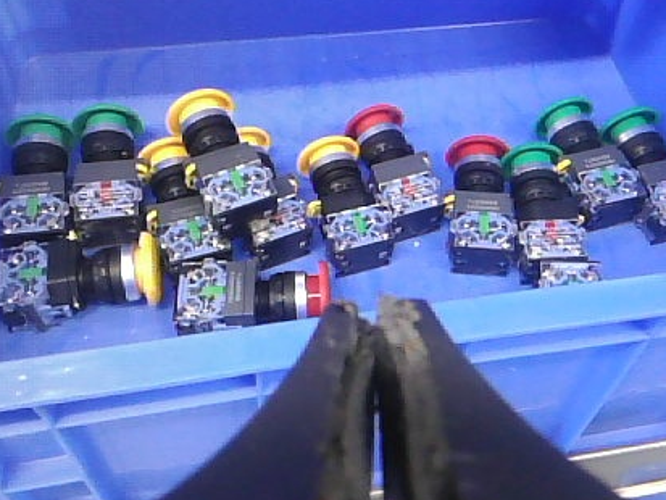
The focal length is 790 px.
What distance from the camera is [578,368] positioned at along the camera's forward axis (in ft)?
1.01

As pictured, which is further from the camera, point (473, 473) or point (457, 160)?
point (457, 160)

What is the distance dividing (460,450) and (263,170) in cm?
34.5

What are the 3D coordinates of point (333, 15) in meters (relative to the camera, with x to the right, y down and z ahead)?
(0.000, -0.159, 0.529)

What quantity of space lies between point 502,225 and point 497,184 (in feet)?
0.10

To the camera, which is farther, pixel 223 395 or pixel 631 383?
pixel 631 383

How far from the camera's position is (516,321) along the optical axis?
0.831 ft

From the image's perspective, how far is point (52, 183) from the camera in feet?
1.40

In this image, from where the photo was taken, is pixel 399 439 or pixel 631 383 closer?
pixel 399 439

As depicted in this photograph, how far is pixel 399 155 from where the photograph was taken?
45.9 centimetres

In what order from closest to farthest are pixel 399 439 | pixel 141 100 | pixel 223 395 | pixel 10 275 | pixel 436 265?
pixel 399 439 < pixel 223 395 < pixel 10 275 < pixel 436 265 < pixel 141 100

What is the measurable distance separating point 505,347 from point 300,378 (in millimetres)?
190

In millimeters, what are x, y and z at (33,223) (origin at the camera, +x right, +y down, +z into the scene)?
(-152, -14, 415)

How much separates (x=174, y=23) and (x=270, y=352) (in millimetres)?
335

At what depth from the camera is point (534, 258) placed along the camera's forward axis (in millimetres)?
419

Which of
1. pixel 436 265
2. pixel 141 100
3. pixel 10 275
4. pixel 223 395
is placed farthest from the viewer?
pixel 141 100

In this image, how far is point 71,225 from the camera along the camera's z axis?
0.42 m

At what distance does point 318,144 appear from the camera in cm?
45.4

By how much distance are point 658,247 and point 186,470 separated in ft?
0.96

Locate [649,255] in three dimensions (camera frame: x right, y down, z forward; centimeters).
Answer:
(18.2, 0.3, 45.4)

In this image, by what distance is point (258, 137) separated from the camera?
0.46 meters

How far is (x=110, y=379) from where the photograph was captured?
0.24 meters

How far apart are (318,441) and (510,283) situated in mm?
378
